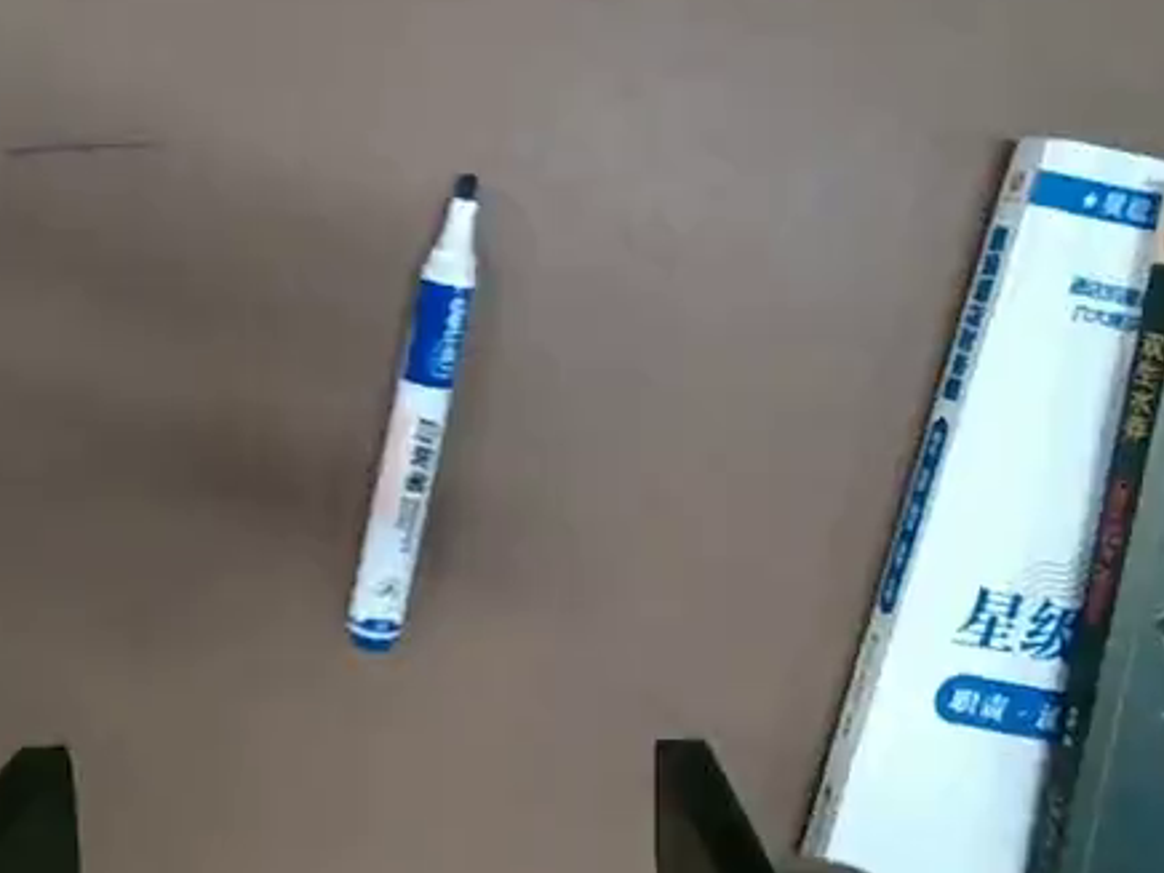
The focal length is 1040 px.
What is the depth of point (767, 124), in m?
0.28
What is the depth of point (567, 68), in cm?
27.8
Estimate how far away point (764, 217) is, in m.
0.28
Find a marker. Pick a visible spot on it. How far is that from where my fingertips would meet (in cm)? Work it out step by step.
Where the fingertips would meet: at (373, 754), depth ~ 15.6 cm
Marker: at (417, 415), depth ~ 28.4 cm
Forward = object depth - fingertip depth = 28.4 - 15.6 = 12.8 cm
Right of the fingertips ~ 0.5 cm
Down from the fingertips ~ -4.8 cm
Distance = sqrt(forward**2 + right**2 + down**2) = sqrt(12.8**2 + 0.5**2 + (-4.8)**2) = 13.7 cm
